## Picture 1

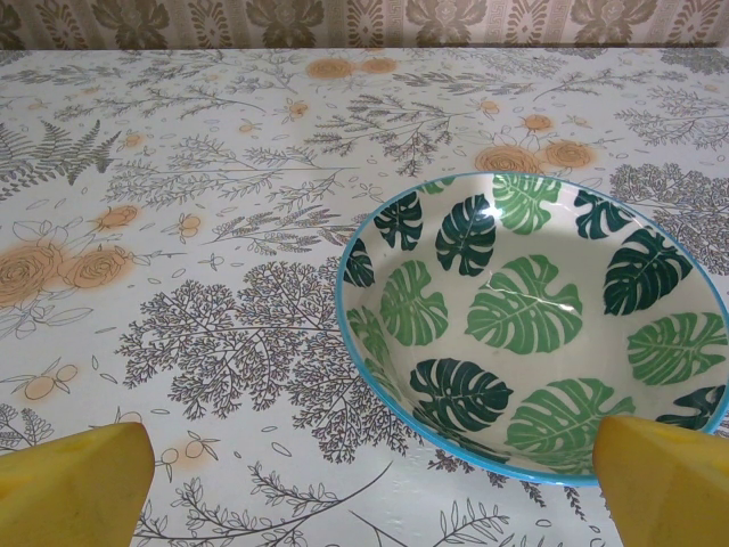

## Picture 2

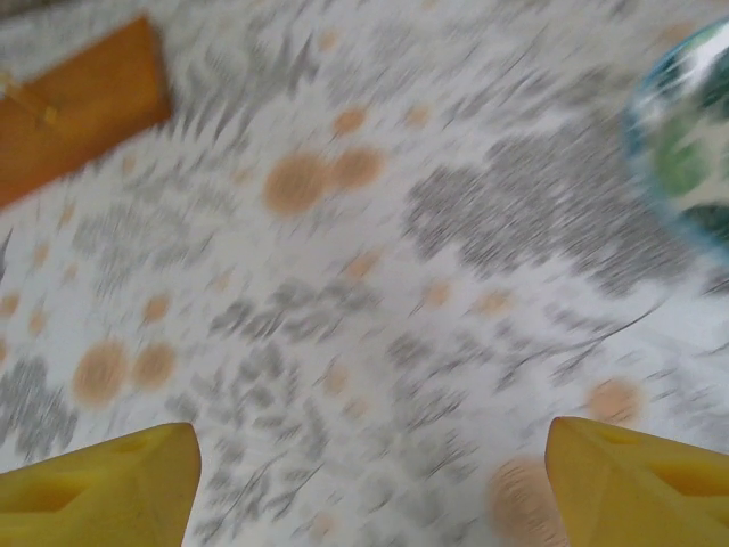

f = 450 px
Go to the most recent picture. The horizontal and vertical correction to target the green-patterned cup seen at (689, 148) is 0.149 m right and 0.038 m up.
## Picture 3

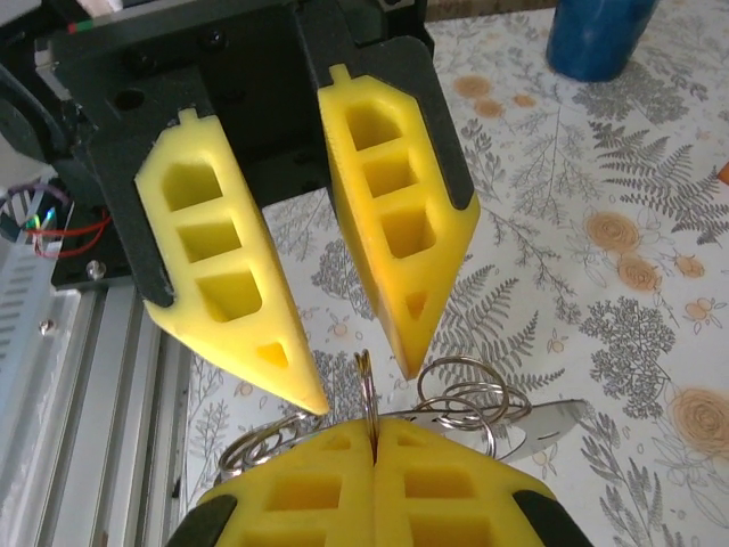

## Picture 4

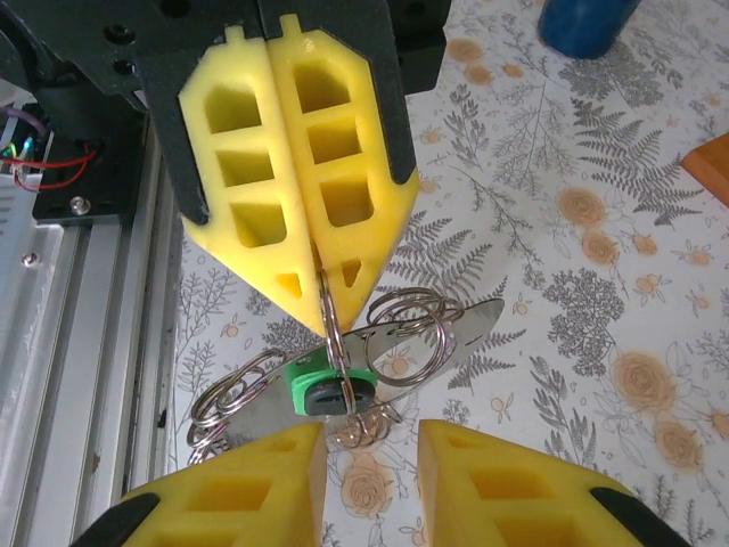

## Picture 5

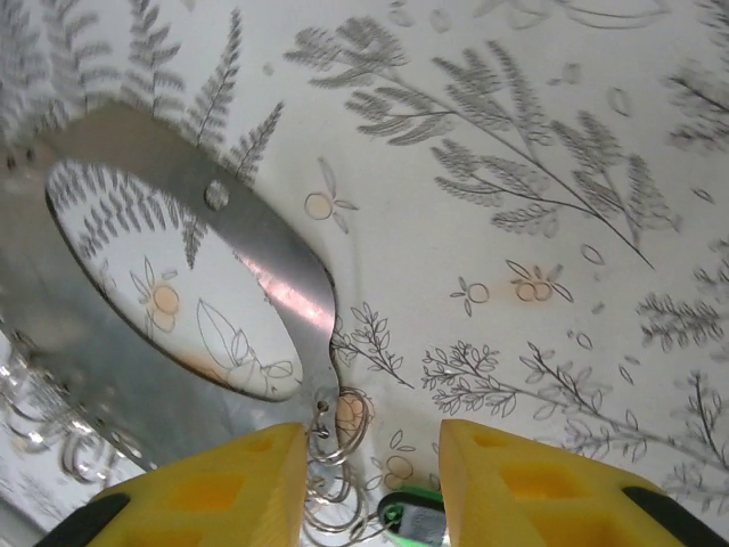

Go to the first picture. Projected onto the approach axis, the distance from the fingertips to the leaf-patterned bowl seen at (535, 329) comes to 0.084 m.
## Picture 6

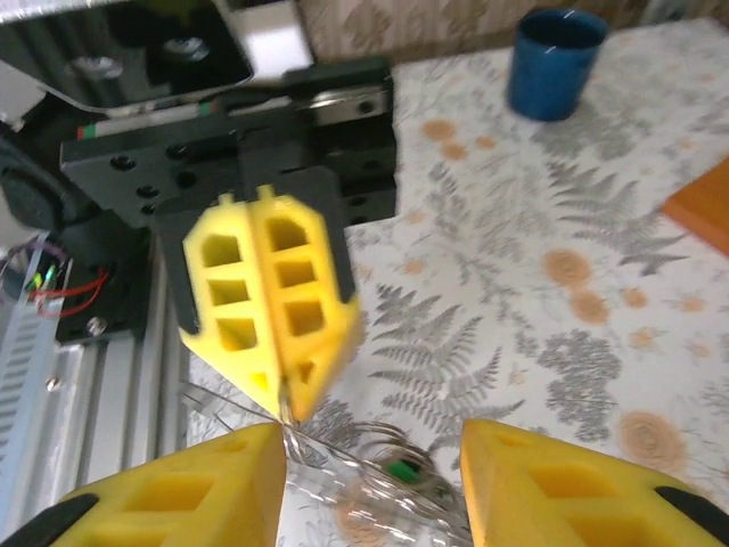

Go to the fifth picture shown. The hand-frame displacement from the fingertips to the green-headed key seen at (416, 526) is 0.015 m right, 0.062 m down and 0.025 m forward.
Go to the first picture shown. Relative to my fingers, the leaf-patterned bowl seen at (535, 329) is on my right.
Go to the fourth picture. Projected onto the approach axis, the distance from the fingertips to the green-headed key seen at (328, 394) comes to 0.018 m.
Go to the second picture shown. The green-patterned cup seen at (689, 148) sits 0.203 m from the camera.
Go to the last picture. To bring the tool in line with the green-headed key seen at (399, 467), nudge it right.
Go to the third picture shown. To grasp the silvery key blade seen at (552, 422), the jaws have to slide right.
